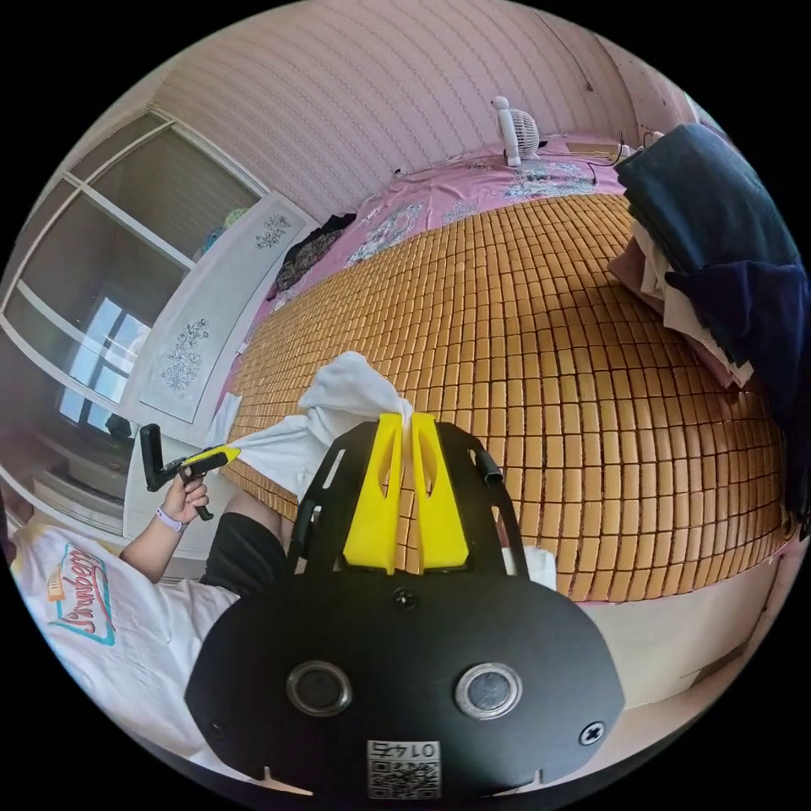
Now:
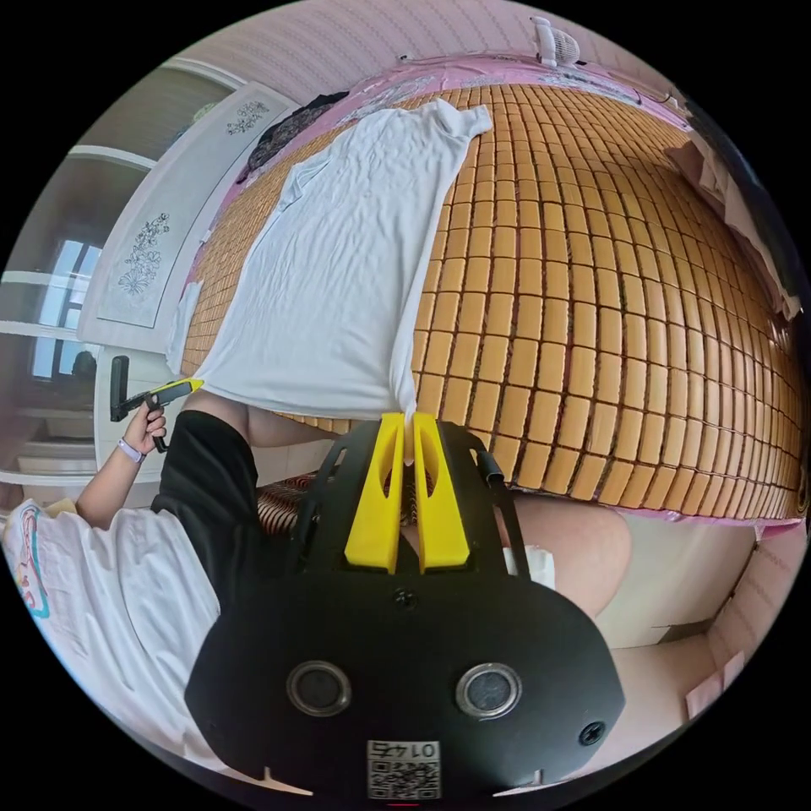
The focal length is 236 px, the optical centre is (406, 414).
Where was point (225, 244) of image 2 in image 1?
[261, 367]
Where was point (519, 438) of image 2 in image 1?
hidden
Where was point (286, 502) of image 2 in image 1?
hidden
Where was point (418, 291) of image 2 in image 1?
hidden
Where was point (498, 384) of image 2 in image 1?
hidden
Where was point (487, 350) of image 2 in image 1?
hidden
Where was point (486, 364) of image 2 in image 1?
hidden
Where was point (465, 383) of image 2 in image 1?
hidden
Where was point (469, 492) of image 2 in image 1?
on the gripper
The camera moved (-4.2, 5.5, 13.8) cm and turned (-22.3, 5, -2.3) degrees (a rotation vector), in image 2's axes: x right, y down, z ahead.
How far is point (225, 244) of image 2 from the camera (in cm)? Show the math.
Match in image 1: (261, 367)
Lens distortion: too large to triangulate
Estimated depth ≈ 54.6 cm
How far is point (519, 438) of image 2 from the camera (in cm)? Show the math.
Match in image 1: hidden, so can't triangulate
Estimated depth ≈ 18.0 cm
